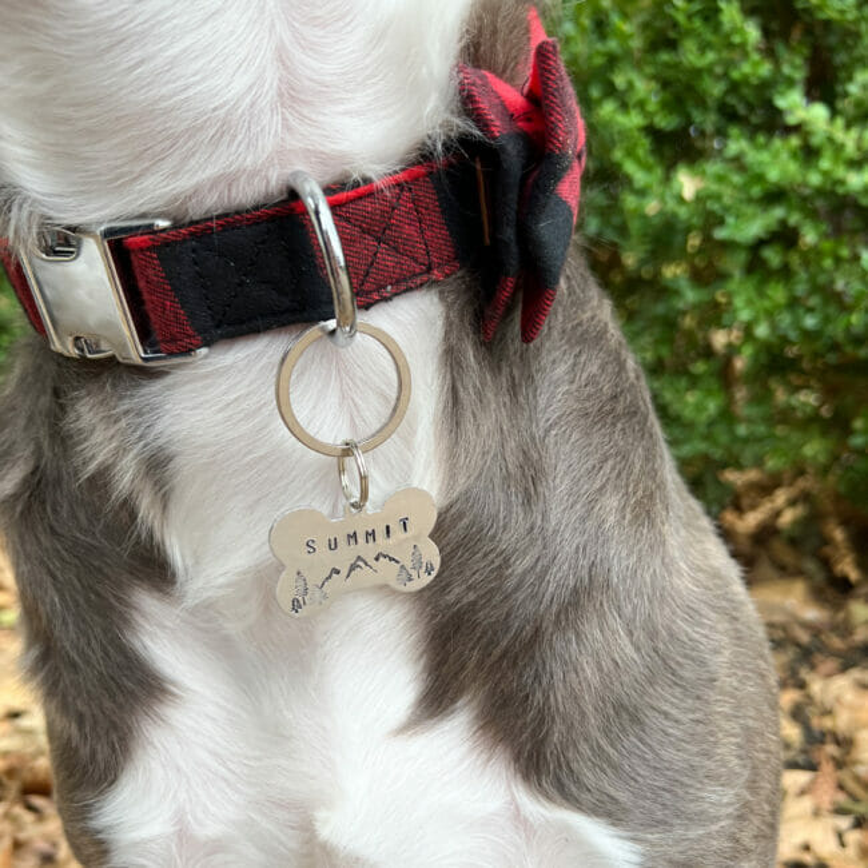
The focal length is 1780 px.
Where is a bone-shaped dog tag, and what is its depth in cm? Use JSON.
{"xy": [355, 550], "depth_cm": 42.3}
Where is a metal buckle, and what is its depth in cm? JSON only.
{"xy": [90, 295], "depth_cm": 41.2}
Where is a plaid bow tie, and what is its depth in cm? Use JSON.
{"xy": [529, 178], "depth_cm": 42.3}
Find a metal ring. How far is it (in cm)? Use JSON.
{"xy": [329, 254], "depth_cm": 39.2}
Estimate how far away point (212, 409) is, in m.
0.434
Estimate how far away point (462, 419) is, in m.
0.448
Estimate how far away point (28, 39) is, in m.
0.402
